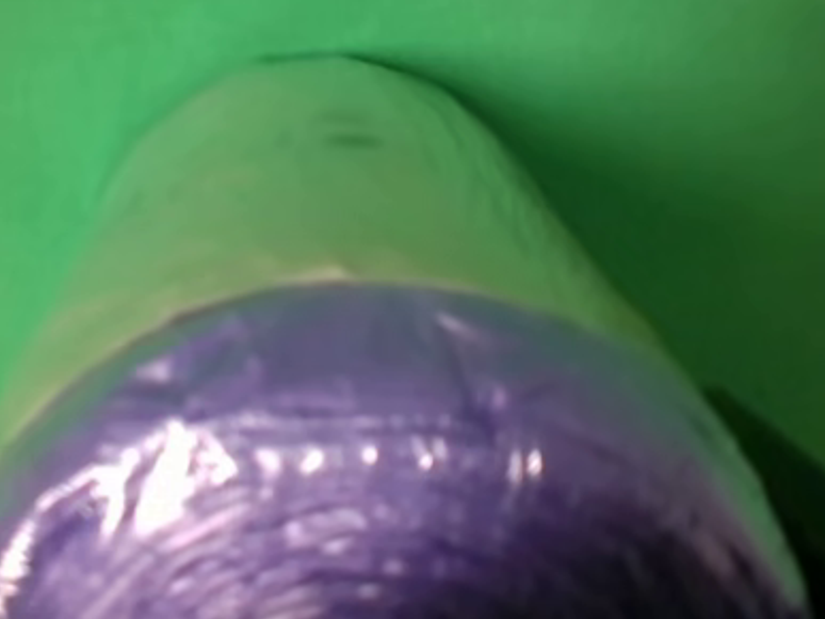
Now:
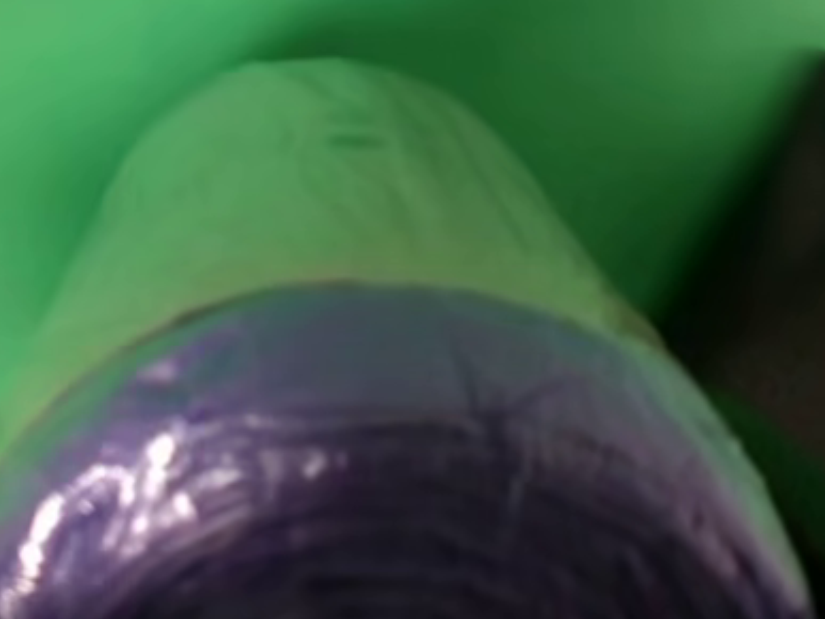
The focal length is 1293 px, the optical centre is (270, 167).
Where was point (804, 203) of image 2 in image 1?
out of view
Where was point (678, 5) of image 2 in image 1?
out of view
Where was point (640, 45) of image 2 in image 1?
out of view
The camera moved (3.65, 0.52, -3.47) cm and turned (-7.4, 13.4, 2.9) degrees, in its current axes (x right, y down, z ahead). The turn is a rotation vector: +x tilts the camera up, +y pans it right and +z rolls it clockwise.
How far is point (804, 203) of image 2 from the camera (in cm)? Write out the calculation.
In image 1: out of view, so can't triangulate
Depth ≈ 26.7 cm
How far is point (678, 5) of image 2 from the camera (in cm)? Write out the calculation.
In image 1: out of view, so can't triangulate
Depth ≈ 26.3 cm
